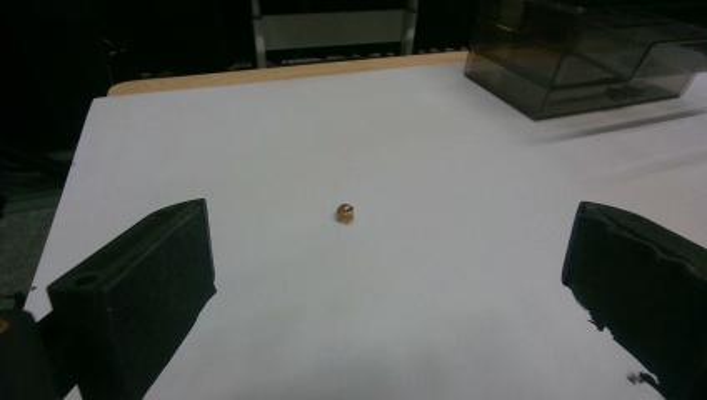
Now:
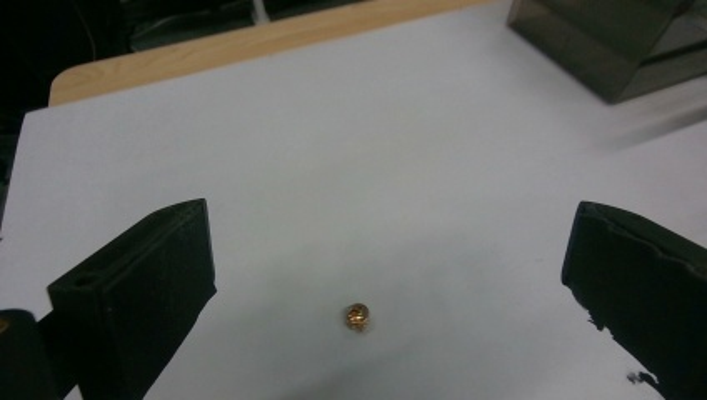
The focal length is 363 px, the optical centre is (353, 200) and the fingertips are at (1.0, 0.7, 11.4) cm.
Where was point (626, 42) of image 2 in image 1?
[539, 75]
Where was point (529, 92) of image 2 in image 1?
[477, 112]
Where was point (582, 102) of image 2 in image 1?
[515, 120]
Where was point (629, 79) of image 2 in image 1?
[545, 100]
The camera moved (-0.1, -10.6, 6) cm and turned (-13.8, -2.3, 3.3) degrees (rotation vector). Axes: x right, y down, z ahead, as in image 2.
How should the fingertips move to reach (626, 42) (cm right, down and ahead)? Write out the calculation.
Match in image 1: (539, 75)
Lens distortion: small
Without the rotation = (539, 75) rotated by (13.8, 2.3, -3.3) degrees = (572, -52)
Shift in y = -52 - 42 = -94 px
Pixels from centre = -52 - 200 = -252 px
Depth = (focal length * move down - pixels from centre * move ahead) / shift = (363 * (-10.6) - (-252) * 6) / (-94) = (-3847.8 - (-1512)) / (-94) = -2335.8 / (-94) = 24.8 cm
Right of the camera: about 18.8 cm
Down from the camera: about -11.0 cm
Offset = (right, down, depth) - fingertips = (18.8, -11.0, 24.8) - (1.0, 0.7, 11.4) = (17.8, -11.7, 13.4) cm
Between the fingers? no
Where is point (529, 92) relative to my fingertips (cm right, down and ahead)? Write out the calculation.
Match in image 1: (477, 112)
Lens distortion: small
Without the rotation = (477, 112) rotated by (13.8, 2.3, -3.3) degrees = (498, 1)
Shift in y = 1 - 92 = -91 px
Pixels from centre = 1 - 200 = -199 px
Depth = (focal length * move down - pixels from centre * move ahead) / shift = (363 * (-10.6) - (-199) * 6) / (-91) = (-3847.8 - (-1194)) / (-91) = -2653.8 / (-91) = 29.2 cm
Right of the camera = (x - centre x) * depth / focal length = (529 - 353) * 29.2 / 363 = 14.2 cm
Down from the camera = (y - centre y) * depth / focal length = (92 - 200) * 29.2 / 363 = -8.7 cm
Offset = (right, down, depth) - fingertips = (14.2, -8.7, 29.2) - (1.0, 0.7, 11.4) = (13.2, -9.4, 17.8) cm
Between the fingers? no
